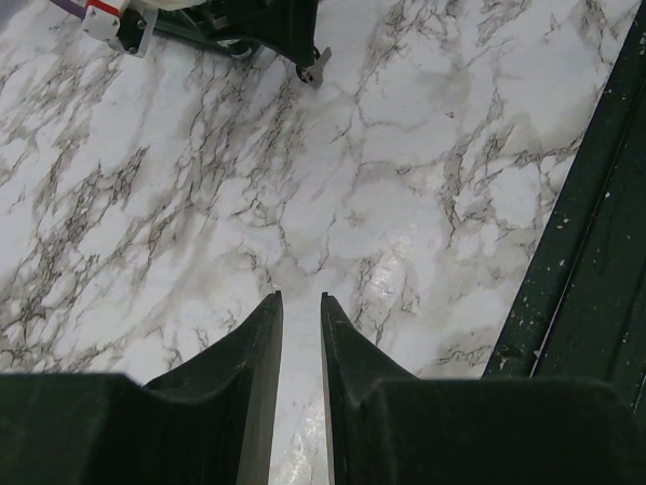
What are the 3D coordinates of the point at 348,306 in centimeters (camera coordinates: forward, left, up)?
(33.8, -2.0, -5.1)

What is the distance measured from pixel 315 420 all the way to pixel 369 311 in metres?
0.092

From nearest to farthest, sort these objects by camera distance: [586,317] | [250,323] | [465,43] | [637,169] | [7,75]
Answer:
[250,323], [586,317], [637,169], [465,43], [7,75]

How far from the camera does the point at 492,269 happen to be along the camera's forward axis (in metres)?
0.327

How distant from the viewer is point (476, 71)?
0.392m

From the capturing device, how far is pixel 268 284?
1.174ft

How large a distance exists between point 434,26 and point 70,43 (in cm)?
43.6

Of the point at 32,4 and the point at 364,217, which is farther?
the point at 32,4

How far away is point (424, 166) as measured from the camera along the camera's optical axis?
1.209 feet

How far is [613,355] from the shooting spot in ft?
0.952

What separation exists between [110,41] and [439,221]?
0.894ft

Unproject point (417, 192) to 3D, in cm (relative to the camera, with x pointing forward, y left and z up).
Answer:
(36.1, -8.0, 4.2)

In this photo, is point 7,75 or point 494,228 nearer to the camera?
point 494,228

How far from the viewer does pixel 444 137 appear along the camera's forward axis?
1.229ft

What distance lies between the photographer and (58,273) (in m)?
0.404

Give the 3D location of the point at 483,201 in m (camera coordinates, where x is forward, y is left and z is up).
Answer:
(0.347, -0.131, 0.033)

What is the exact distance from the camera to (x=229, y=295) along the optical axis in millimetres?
361

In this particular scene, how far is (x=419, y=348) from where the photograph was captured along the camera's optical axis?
31.6 centimetres

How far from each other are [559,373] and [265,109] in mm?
343

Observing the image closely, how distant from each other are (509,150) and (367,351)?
12.55 inches

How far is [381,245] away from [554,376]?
157 millimetres

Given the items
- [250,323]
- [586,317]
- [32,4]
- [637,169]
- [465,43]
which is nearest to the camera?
[250,323]

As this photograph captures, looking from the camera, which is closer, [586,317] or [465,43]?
[586,317]
